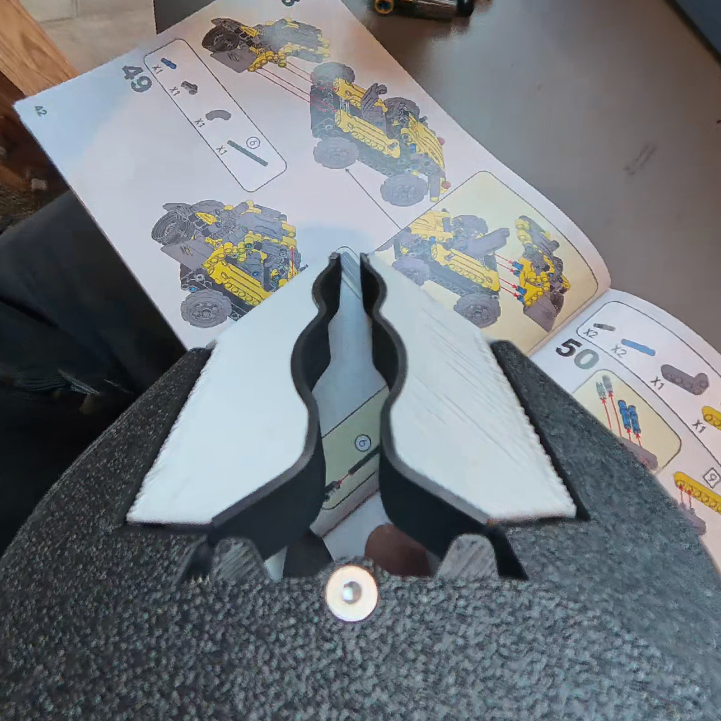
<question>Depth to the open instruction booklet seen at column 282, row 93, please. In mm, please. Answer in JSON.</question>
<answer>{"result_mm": 161}</answer>
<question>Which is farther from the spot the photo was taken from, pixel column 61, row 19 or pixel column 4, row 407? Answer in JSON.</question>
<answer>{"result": "pixel column 61, row 19"}</answer>
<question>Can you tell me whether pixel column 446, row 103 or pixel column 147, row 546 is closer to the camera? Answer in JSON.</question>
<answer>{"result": "pixel column 147, row 546"}</answer>
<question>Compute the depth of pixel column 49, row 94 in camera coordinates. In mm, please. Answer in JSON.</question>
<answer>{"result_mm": 157}</answer>
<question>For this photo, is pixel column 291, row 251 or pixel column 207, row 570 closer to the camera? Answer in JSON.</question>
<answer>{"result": "pixel column 207, row 570"}</answer>
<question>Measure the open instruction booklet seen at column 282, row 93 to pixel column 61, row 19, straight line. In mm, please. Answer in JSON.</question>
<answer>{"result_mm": 1182}</answer>
